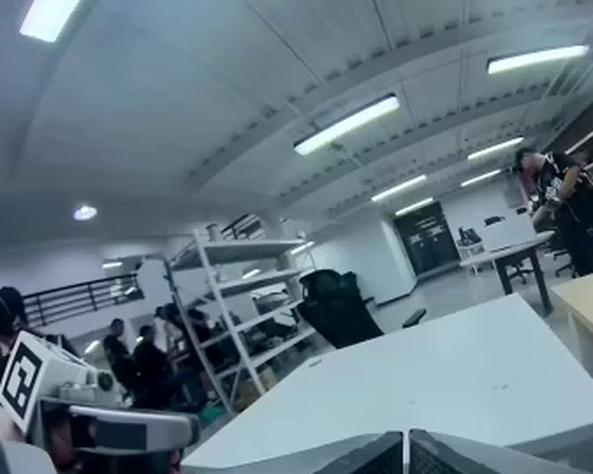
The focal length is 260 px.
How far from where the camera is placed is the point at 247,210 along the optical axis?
15.064 ft

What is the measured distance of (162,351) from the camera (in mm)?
3236

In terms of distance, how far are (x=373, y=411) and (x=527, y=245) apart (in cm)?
207.8

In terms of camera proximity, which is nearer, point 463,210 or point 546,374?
point 546,374

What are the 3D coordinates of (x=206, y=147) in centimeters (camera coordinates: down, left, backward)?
(-98.0, 100.2, -312.7)

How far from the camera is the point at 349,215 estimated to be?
550.3 centimetres

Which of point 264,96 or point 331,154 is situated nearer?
point 264,96

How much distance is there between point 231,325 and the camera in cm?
240.2

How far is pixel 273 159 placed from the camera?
3.897m

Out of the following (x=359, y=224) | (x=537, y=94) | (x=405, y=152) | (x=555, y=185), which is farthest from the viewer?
(x=359, y=224)

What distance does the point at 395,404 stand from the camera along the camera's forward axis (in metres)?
0.352

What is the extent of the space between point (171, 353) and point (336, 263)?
11.579 ft

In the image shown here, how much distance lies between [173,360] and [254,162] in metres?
2.679

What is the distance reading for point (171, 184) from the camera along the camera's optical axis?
3493mm

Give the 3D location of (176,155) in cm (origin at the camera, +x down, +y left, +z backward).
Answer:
(-88.3, 131.1, -307.3)

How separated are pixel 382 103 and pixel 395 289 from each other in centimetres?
354.1

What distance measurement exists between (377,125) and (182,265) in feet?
9.898

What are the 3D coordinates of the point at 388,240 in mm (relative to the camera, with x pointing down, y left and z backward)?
(27, -1738, -5032)

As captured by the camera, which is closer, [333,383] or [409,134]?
[333,383]

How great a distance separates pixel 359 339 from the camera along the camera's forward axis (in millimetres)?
1368

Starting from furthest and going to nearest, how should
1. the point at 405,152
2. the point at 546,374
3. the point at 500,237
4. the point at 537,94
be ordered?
the point at 405,152
the point at 537,94
the point at 500,237
the point at 546,374

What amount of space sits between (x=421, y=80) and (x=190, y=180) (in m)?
2.945

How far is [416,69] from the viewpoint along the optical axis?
2619 mm
